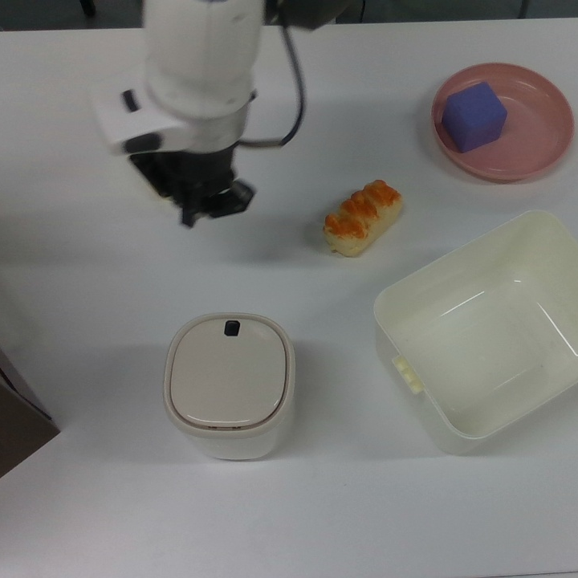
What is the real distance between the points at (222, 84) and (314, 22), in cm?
11.8
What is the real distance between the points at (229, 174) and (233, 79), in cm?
16.6
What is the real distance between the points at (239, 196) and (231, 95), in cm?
15.7
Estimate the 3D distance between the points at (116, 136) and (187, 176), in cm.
9.1
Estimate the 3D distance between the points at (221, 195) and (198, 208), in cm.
2.7
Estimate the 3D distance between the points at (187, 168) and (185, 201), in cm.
10.9
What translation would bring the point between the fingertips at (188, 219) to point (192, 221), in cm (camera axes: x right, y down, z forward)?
0.7, 0.4, -1.2
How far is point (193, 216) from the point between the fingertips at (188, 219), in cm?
2.6
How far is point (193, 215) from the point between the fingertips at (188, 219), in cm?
2.6
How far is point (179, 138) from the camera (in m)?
0.59
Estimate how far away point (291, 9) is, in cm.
58.5
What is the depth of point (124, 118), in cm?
57.8
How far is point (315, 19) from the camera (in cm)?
60.3
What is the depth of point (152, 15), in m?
0.50
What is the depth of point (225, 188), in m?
0.70
